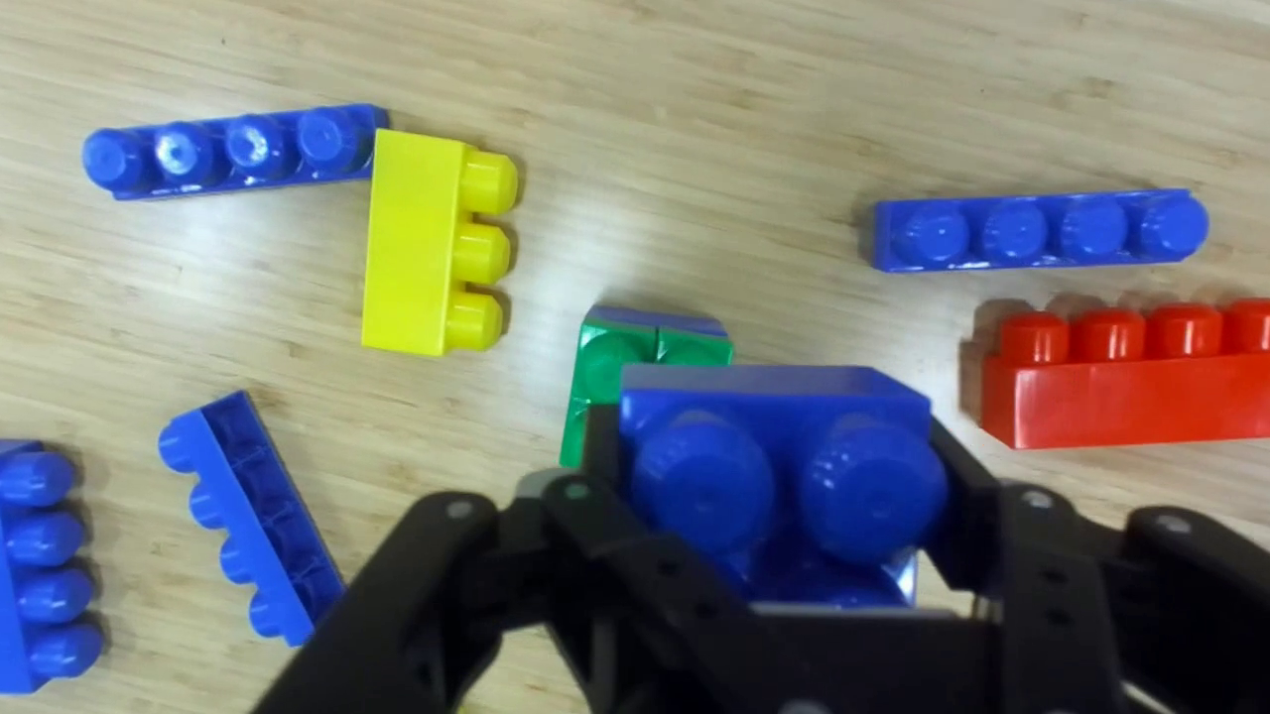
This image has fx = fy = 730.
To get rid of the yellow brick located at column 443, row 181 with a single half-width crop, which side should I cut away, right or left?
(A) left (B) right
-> A
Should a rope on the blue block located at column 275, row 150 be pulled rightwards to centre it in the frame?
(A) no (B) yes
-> B
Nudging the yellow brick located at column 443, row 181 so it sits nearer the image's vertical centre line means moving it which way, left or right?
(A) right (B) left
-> A
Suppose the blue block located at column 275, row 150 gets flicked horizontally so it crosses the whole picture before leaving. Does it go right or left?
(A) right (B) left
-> A
